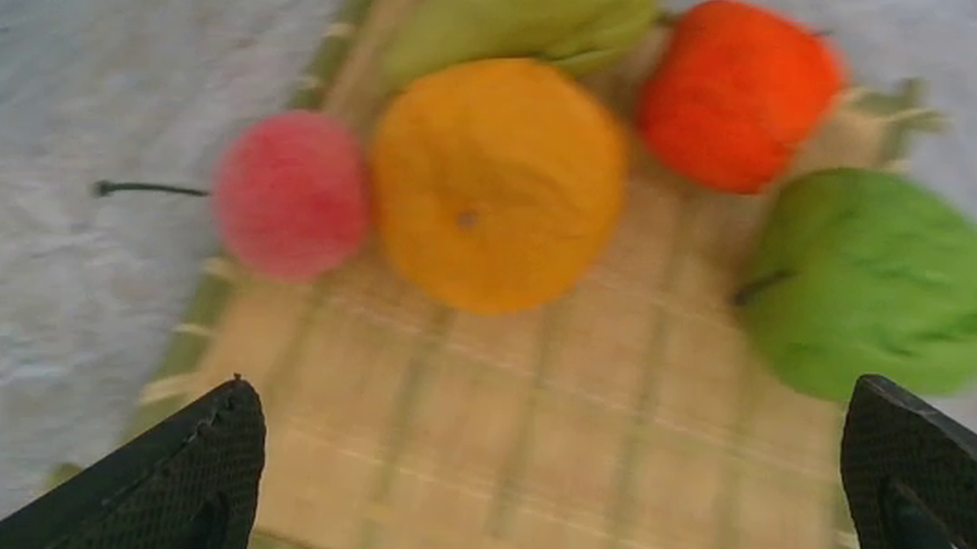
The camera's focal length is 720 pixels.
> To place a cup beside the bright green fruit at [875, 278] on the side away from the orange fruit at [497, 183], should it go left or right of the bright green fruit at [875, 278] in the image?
Right.
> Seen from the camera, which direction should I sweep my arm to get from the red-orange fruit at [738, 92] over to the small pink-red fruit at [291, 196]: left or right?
Left.
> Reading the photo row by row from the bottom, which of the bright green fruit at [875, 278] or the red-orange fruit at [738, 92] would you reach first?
The bright green fruit.
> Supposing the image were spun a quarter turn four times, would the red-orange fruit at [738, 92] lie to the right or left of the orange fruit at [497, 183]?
Right.
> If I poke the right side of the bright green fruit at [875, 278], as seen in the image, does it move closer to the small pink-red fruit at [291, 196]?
Yes.
